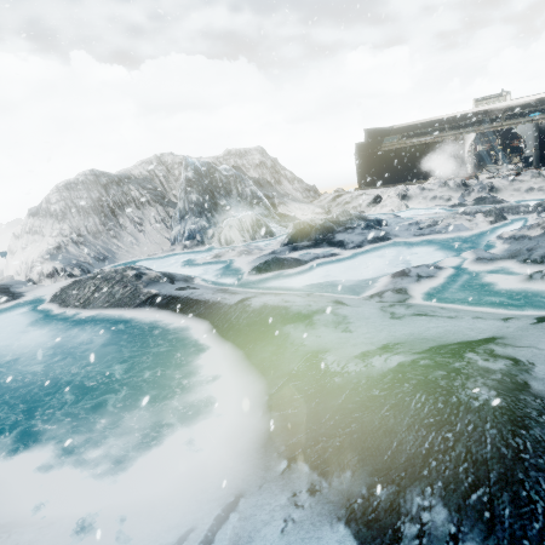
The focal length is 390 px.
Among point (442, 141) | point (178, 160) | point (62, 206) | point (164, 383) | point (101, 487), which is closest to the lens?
point (101, 487)

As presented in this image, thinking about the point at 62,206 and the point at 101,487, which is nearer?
the point at 101,487

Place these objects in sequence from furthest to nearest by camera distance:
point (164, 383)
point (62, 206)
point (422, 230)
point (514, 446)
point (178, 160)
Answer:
point (178, 160), point (62, 206), point (422, 230), point (164, 383), point (514, 446)

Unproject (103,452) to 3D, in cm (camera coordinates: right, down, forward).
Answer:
(-231, 246, 569)

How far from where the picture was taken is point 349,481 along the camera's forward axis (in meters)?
3.73

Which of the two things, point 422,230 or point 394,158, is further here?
point 394,158

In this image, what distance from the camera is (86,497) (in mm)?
4862

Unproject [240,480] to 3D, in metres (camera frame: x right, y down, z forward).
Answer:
(-0.33, 2.23, 4.37)

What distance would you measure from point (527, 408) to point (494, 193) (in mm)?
20214

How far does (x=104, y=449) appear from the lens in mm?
5737

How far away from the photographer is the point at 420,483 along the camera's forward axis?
3.37 meters

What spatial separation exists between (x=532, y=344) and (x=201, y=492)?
14.6ft

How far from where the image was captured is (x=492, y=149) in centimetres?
2962

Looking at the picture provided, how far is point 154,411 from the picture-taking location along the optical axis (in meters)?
6.50

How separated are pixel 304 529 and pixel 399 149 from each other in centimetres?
2866

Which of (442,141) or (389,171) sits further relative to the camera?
(389,171)

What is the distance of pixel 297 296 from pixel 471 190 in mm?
16997

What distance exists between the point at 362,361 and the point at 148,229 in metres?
20.5

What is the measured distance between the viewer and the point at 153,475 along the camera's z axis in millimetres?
4969

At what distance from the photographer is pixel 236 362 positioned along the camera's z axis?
7110 millimetres

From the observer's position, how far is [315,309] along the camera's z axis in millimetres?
7957

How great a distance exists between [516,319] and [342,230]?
10.4 meters

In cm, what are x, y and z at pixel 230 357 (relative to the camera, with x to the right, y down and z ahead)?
(-75, 156, 738)
